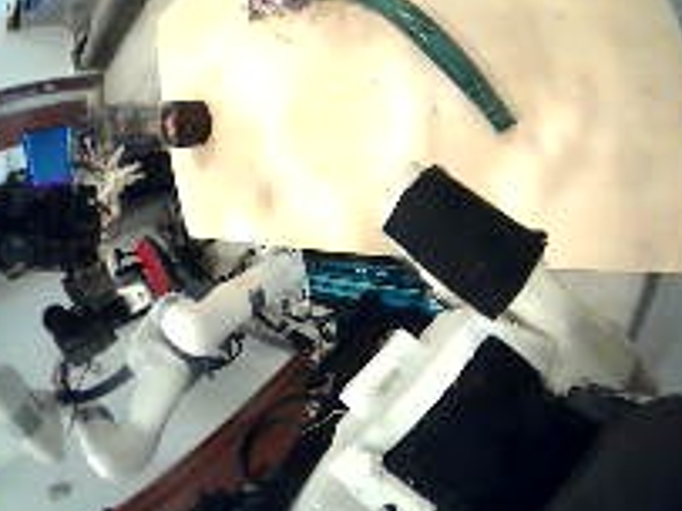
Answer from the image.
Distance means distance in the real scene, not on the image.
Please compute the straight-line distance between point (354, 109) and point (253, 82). 0.235 m
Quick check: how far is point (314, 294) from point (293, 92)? 0.460 m
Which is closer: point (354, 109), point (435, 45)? Point (435, 45)
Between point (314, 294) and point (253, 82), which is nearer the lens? Point (253, 82)
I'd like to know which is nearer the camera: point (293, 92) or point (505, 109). Point (505, 109)
